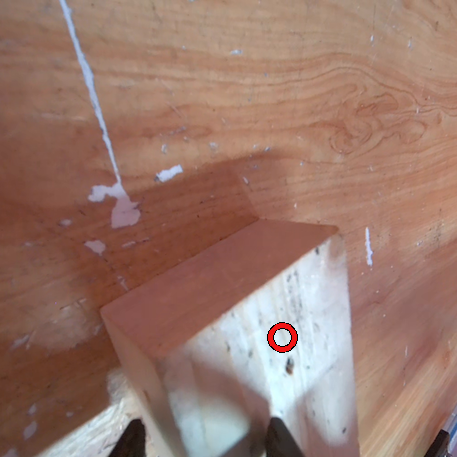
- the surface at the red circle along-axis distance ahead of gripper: 0.9 centimeters
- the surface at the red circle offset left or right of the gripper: Right 2.3 centimeters
